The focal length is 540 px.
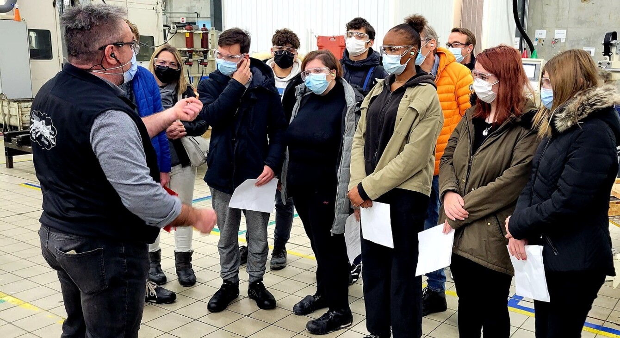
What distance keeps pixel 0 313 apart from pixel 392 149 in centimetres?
264

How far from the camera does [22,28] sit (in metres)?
9.45

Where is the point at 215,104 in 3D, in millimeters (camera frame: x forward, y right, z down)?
(3236, -564, -386)

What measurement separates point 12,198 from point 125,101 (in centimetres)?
514

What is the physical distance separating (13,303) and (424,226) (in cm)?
274

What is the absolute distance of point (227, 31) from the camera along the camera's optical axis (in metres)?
3.32

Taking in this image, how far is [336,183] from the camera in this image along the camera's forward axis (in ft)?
10.1

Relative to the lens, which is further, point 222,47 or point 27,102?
point 27,102

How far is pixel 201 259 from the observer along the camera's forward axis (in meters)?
4.38

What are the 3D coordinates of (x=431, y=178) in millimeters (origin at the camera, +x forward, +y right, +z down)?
(2721, 611, 48)

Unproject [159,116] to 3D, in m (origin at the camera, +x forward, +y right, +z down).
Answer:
(2.26, -0.63, -0.22)

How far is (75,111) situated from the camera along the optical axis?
1.79 meters

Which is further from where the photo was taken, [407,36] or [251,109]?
[251,109]

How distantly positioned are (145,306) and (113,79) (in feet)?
6.42

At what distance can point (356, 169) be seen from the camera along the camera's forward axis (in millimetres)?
2814

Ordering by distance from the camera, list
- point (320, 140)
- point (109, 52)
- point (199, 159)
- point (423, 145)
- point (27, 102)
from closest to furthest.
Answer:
point (109, 52) → point (423, 145) → point (320, 140) → point (199, 159) → point (27, 102)

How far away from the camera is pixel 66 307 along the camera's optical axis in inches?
84.7

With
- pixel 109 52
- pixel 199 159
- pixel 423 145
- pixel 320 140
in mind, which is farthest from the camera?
pixel 199 159

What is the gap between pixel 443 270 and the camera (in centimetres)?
362

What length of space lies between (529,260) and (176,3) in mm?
13196

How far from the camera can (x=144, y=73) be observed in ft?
10.5

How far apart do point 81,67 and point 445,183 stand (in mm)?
1651

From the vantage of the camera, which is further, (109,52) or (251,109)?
(251,109)
